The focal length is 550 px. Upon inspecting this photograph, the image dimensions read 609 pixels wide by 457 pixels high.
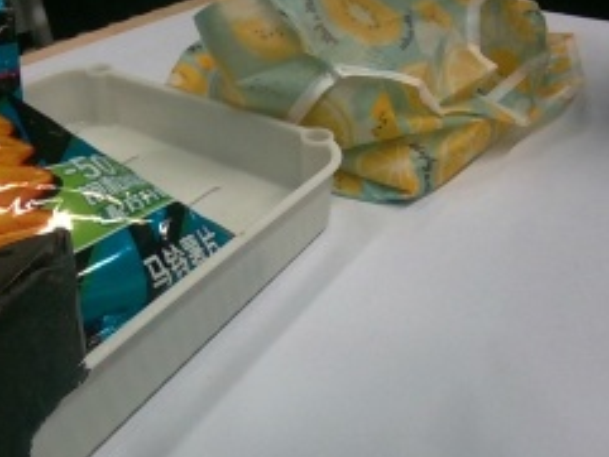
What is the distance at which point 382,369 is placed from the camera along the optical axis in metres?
0.21

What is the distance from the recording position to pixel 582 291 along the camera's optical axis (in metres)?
0.24

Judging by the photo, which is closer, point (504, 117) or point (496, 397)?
point (496, 397)

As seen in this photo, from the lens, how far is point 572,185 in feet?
1.01

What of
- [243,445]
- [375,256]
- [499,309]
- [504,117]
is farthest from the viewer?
[504,117]

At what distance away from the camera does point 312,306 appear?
0.767ft

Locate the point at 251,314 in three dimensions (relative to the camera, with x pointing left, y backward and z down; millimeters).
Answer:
(22, -230, 36)

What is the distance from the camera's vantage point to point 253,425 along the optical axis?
0.619 ft

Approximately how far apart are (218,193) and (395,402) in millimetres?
151

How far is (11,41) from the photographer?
0.22 meters

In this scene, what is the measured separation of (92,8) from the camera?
61.77 inches

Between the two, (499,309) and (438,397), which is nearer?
(438,397)

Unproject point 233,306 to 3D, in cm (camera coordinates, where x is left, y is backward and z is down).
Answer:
(2.9, -22.7, 3.2)

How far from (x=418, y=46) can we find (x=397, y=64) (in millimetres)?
19

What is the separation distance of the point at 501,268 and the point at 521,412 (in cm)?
7.7

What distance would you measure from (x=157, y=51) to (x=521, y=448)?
43.2 centimetres

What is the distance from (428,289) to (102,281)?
0.14 metres

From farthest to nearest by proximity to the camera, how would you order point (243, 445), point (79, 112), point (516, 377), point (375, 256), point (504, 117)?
1. point (79, 112)
2. point (504, 117)
3. point (375, 256)
4. point (516, 377)
5. point (243, 445)

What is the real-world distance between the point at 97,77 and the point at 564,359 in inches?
11.87

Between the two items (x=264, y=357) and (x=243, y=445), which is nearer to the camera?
(x=243, y=445)

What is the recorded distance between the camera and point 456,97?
0.986 ft

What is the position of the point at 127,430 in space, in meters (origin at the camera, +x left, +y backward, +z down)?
(0.061, -0.188, 0.070)

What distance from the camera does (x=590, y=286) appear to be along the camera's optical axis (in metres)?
0.24
